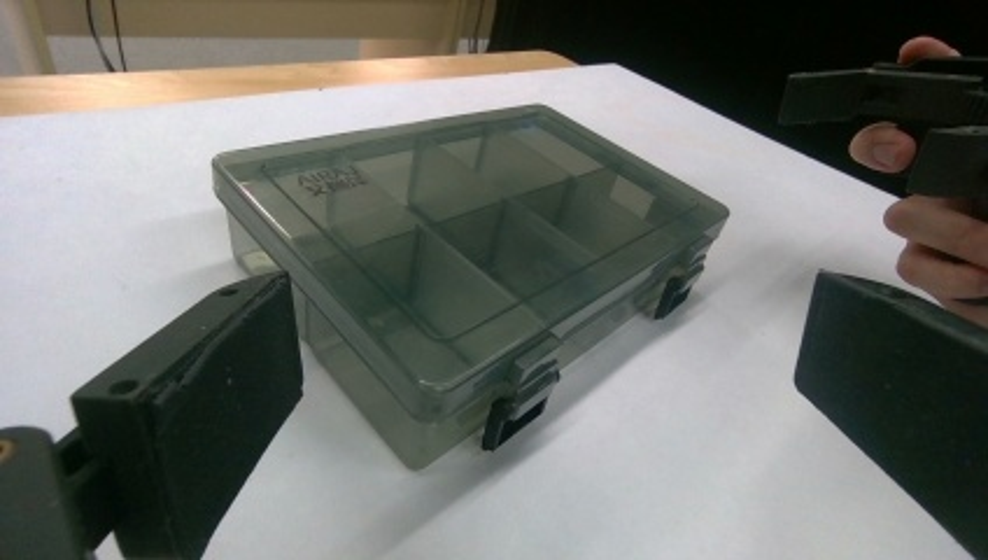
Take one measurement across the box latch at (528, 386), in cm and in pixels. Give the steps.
Real span ≈ 4.2 cm
Edge pixels: (497, 447), (553, 339)
Span in pixels = √((553 − 497)² + (447 − 339)²) = 122 px
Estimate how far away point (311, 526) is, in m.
0.141
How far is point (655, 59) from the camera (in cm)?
113.3
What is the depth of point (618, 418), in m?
0.196
